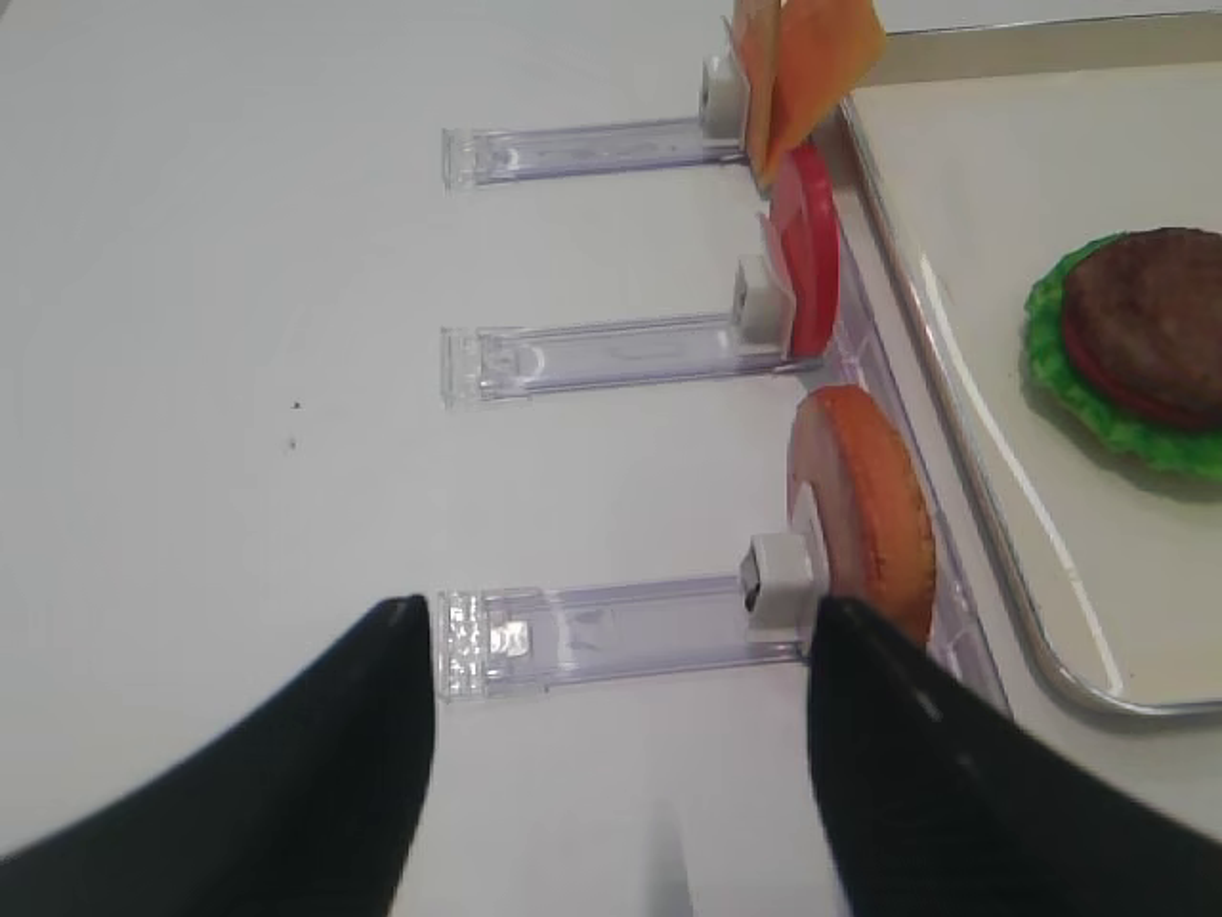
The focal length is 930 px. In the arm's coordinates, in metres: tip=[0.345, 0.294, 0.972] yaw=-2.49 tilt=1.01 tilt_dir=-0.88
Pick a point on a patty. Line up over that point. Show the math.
Patty: at (1142, 300)
Where the gripper would land: (658, 904)
Gap right in the picture ≈ 0.191 m
Gap up in the picture ≈ 0.195 m
Picture right, in the arm's axes = (cos(yaw), sin(yaw)) = (cos(-2.49), sin(-2.49)) = (-0.795, -0.606)
Picture up, in the arm's axes = (-sin(yaw), cos(yaw)) = (0.606, -0.795)
Move = gap right * picture right + gap up * picture up = 0.191 * (-0.795, -0.606) + 0.195 * (0.606, -0.795) = (-0.034, -0.271) m
New position = tip + move = (0.345, 0.294) + (-0.034, -0.271) = (0.311, 0.023) m
Length of the move = sqrt((-0.034)^2 + (-0.271)^2) = 0.273 m
Lined up already (within 0.02 m)? 0.273 >= 0.02, so no
